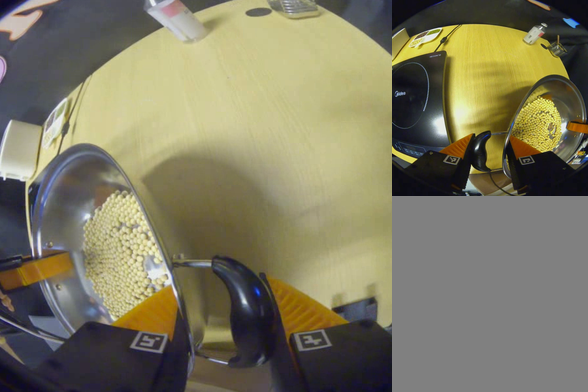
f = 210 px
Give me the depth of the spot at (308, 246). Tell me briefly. Roughly 18.9 cm.
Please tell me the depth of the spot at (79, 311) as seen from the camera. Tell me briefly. Roughly 22.8 cm from the viewpoint.
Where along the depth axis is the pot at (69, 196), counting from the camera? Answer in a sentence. The pot at (69, 196) sits about 24.4 cm away.
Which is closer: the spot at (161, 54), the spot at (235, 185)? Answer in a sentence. The spot at (235, 185) is the nearer one.
